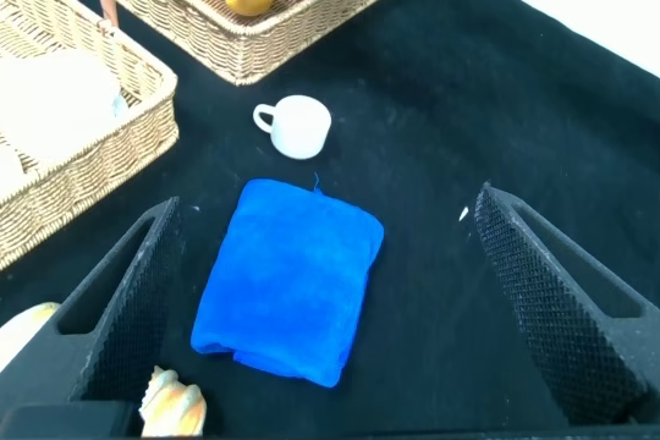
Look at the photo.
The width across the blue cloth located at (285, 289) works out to 0.115 m.
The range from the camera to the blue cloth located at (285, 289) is 0.288 m.
